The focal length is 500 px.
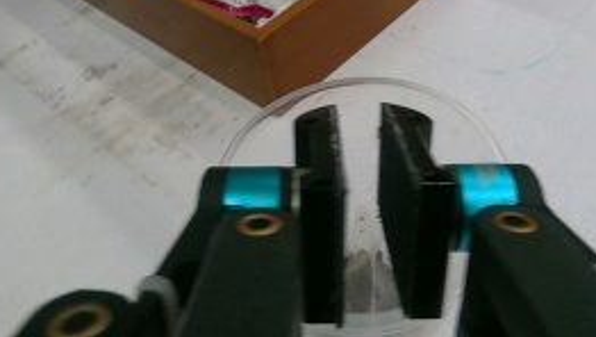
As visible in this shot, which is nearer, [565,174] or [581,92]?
[565,174]

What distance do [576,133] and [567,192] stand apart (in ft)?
0.12

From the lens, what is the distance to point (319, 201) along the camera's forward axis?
85mm

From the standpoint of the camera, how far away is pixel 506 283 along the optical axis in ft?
0.21

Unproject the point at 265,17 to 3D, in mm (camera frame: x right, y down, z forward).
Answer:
(-16, -75, 245)

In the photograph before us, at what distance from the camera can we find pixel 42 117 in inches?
11.53

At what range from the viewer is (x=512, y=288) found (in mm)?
62

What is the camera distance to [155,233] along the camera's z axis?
229 mm

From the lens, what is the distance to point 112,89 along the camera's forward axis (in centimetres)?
29.8

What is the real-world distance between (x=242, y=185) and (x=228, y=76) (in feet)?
0.63

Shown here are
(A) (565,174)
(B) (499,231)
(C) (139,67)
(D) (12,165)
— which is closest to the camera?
(B) (499,231)

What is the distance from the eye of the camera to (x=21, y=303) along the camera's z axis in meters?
0.22

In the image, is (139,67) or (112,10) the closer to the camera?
(139,67)

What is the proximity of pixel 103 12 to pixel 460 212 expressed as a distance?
0.33m

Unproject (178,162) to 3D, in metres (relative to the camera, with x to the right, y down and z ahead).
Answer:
(-0.060, -0.003, 0.254)

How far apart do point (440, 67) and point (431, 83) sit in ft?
0.05

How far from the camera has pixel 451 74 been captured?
266mm

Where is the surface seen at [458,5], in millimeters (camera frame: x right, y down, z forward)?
(100, -101, 303)

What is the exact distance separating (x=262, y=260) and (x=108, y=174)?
212mm

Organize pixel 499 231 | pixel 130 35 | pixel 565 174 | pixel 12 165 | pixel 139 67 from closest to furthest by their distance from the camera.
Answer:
pixel 499 231, pixel 565 174, pixel 12 165, pixel 139 67, pixel 130 35

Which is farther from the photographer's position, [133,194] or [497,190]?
[133,194]

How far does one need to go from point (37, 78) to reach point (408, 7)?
23.6 cm

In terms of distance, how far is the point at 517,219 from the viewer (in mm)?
75
